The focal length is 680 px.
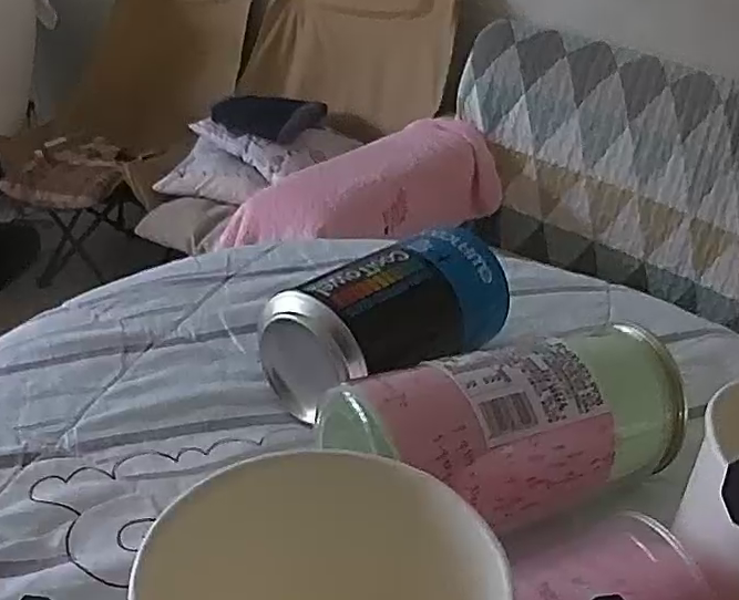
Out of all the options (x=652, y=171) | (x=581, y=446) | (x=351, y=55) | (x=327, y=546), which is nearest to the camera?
(x=327, y=546)

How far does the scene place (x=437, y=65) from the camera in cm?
139.1

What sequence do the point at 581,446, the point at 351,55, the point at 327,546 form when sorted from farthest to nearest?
the point at 351,55
the point at 581,446
the point at 327,546

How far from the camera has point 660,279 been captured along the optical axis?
116.1 cm

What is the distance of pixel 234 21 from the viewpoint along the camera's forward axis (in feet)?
5.434

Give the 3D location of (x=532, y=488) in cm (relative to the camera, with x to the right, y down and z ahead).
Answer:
(5.2, 5.8, 20.5)

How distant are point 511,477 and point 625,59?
1.220m

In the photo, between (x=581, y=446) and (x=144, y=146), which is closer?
(x=581, y=446)

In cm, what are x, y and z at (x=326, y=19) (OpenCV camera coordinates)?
(-9.0, -66.4, 150.8)

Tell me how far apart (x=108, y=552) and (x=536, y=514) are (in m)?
0.146

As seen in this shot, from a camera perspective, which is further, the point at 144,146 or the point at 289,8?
the point at 144,146

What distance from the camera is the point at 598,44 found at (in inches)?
48.79

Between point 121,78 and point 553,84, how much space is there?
119.1 cm

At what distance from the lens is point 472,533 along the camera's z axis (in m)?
0.129

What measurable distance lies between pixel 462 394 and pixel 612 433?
58 millimetres

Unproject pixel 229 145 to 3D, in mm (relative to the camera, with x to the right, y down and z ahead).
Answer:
(-276, -319, 1343)

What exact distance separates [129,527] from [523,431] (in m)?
0.139

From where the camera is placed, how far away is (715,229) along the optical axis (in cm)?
110.2

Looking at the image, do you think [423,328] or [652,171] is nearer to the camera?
[423,328]

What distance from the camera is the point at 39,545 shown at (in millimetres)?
208

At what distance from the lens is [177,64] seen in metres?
1.717

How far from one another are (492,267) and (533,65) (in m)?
1.063

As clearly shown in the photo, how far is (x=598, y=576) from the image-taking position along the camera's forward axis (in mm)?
153
